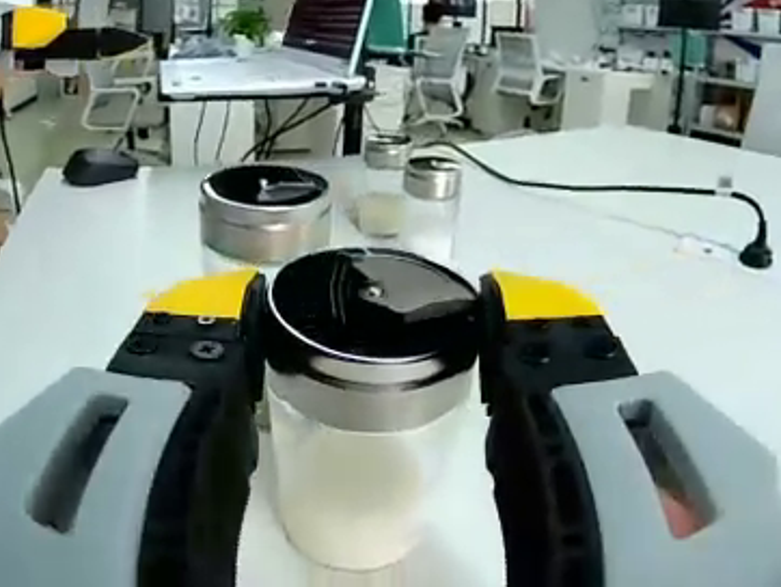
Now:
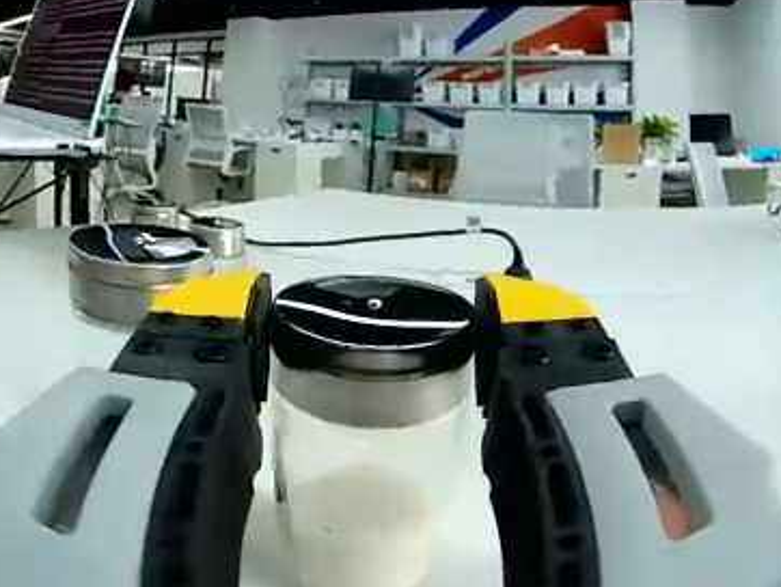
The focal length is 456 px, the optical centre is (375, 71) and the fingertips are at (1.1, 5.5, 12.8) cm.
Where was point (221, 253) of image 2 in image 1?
[431, 195]
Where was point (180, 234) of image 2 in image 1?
[314, 178]
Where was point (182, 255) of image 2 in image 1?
[292, 199]
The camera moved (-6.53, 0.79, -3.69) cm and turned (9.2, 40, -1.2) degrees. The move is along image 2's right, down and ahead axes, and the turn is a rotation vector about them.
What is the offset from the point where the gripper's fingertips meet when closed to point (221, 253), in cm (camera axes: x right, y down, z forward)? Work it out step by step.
Match in image 1: (431, 195)
Lens distortion: too large to triangulate
Depth ≈ 30.1 cm
Right of the camera ≈ -11.3 cm
Down from the camera ≈ 13.3 cm
Offset = (right, down, depth) - fingertips = (-11.3, 13.3, 30.1) - (1.1, 5.5, 12.8) = (-12.4, 7.8, 17.3) cm
Would the fingertips close on that exact spot? no
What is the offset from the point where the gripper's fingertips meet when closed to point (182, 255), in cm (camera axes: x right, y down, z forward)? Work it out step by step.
Match in image 1: (292, 199)
Lens distortion: significant, but it mostly cancels in the depth
Corrected for the turn = (292, 199) rotated by (-9.2, -40, 1.2) degrees = (-216, 381)
Shift in x = -216 - 182 = -398 px
Pixels from centre = -216 - 375 = -591 px
Depth = (focal length × move right - pixels from centre × move ahead) / shift = (456 × (-6.53) - (-591) × (-3.69)) / (-398) = (-2977.68 - 2180.79) / (-398) = -5158.47 / (-398) = 13.0 cm
Right of the camera ≈ -6.3 cm
Down from the camera ≈ 6.0 cm
Offset = (right, down, depth) - fingertips = (-6.3, 6.0, 13.0) - (1.1, 5.5, 12.8) = (-7.4, 0.5, 0.2) cm
Would the fingertips close on that exact spot? no
